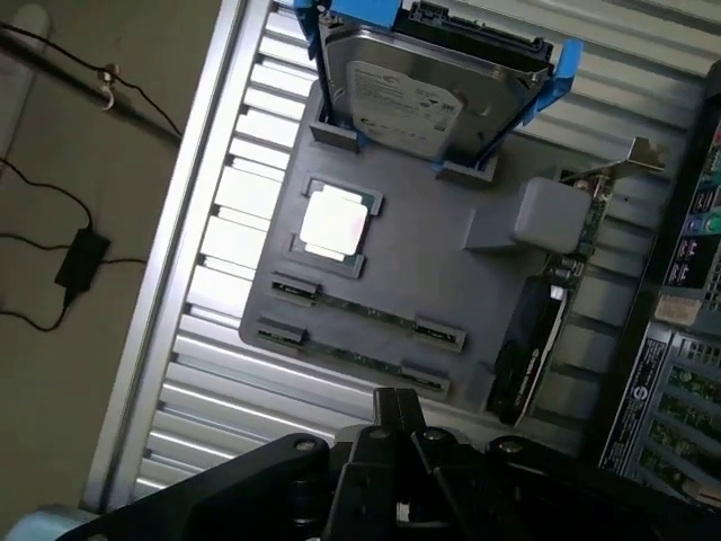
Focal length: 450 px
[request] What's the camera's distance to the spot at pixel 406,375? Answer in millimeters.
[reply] 322 millimeters.
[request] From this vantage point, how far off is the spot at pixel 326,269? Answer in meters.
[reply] 0.331 meters.
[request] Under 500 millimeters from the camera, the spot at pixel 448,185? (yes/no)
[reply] Yes.
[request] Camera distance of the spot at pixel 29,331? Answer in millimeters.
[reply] 1212 millimeters.
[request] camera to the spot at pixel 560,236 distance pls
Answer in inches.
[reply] 7.5 inches.
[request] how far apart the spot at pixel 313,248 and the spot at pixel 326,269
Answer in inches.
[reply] 0.8 inches.
